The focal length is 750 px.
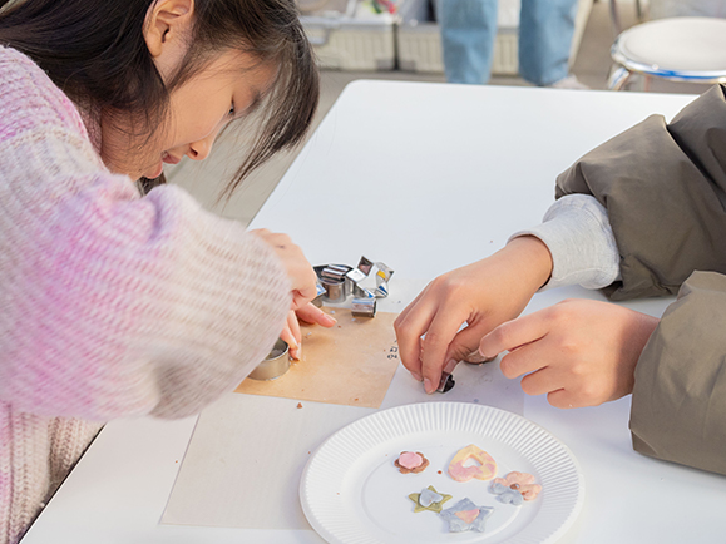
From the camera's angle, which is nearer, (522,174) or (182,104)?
(182,104)

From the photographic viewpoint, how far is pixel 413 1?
315 cm

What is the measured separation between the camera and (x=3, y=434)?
0.63m

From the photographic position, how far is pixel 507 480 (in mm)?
584

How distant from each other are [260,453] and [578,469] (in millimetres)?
261

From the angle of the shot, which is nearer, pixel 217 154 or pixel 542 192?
pixel 542 192

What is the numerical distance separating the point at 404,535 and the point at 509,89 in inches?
38.2

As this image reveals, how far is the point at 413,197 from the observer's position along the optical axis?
103 centimetres

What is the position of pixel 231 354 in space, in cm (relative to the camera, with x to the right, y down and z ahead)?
(-9, 6, 54)

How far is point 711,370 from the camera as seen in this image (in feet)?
1.87

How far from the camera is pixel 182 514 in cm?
57

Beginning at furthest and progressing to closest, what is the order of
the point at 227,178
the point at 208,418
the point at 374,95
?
the point at 227,178 > the point at 374,95 > the point at 208,418

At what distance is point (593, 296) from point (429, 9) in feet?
9.13

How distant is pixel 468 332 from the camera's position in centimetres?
72

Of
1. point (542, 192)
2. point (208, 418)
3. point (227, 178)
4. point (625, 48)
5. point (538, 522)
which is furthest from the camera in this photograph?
point (227, 178)

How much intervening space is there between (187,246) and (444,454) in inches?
10.8

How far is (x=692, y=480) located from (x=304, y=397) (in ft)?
1.10

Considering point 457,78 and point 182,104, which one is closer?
point 182,104

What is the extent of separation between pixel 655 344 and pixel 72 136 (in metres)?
0.47

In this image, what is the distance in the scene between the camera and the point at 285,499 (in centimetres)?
58

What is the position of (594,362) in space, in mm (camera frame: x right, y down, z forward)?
(196, 77, 628)

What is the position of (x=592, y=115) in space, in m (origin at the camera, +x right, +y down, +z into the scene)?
(0.37, -0.25, 1.20)

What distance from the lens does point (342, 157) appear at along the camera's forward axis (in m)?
1.16
